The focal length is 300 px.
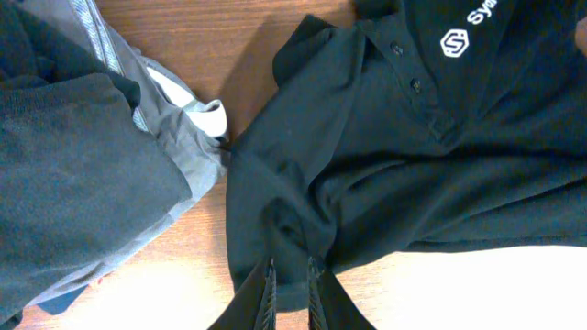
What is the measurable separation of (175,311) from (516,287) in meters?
0.344

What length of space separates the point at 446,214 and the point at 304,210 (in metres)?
0.129

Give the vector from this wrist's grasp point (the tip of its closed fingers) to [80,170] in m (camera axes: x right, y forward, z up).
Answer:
(-0.130, 0.085, 0.031)

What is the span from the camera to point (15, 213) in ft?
0.575

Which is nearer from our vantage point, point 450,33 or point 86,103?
point 86,103

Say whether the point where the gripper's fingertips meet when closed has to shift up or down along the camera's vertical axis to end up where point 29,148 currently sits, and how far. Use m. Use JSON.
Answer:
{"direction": "up", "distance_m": 0.043}

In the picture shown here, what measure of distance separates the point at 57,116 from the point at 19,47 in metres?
0.066

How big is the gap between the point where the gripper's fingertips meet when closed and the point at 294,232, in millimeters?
170

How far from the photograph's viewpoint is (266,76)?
0.290m

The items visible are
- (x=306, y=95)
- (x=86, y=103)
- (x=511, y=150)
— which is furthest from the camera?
(x=511, y=150)

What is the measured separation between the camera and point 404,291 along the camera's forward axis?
297mm

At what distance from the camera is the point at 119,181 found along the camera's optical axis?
18.7cm

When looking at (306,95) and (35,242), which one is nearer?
(35,242)

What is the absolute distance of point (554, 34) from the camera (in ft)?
0.867

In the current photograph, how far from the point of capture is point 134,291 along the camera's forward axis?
11.56 inches

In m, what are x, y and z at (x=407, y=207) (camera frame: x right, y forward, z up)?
(0.103, 0.271, -0.038)

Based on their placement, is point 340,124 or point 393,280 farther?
point 393,280

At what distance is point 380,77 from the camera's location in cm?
26.6

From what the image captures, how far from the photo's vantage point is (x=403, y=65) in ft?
0.862

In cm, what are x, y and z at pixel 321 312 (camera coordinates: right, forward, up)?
(0.6, 6.3, -3.1)

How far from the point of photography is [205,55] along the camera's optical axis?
0.289 metres

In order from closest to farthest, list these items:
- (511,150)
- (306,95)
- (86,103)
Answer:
1. (86,103)
2. (306,95)
3. (511,150)

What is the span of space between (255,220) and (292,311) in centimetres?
9.2

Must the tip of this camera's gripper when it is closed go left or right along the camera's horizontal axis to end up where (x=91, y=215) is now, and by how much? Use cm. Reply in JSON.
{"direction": "left", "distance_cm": 12.9}

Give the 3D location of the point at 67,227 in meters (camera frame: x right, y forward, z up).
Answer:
(-0.143, 0.186, -0.039)

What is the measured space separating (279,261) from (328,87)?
0.511ft

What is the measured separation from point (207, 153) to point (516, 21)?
0.297 meters
